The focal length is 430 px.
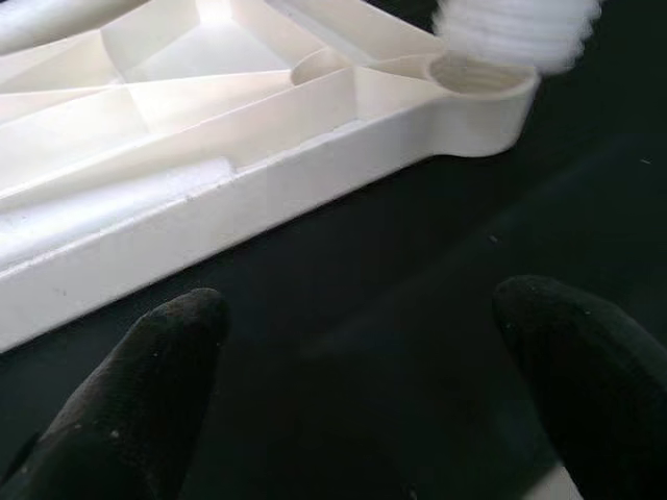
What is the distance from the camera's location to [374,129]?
167mm

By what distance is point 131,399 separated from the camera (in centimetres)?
6.1

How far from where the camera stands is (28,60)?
24.7 centimetres

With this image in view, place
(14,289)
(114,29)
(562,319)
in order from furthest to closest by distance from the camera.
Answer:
(114,29), (14,289), (562,319)

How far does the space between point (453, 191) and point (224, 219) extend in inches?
3.83

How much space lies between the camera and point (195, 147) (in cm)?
17.8

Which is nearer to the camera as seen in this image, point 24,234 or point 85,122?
point 24,234

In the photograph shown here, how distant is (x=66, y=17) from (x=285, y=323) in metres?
0.26

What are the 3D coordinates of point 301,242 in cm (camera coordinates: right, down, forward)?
(-1.5, -0.3, 17.2)

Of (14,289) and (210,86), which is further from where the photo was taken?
(210,86)

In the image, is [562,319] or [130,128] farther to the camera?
[130,128]

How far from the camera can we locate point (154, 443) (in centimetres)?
6.2

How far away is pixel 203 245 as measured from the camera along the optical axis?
0.16m

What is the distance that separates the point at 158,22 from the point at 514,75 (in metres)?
0.23

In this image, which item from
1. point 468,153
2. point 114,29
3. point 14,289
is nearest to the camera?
point 14,289

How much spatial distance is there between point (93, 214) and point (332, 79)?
11.1 cm

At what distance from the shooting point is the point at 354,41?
25.6cm

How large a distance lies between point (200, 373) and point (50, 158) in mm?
178

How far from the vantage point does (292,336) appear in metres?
0.14

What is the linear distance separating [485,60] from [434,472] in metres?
0.16

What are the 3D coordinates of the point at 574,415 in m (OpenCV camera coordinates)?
(0.039, 0.028, 0.071)

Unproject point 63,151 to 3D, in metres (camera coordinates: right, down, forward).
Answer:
(-0.132, -0.047, 0.202)

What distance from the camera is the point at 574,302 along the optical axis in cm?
7.7
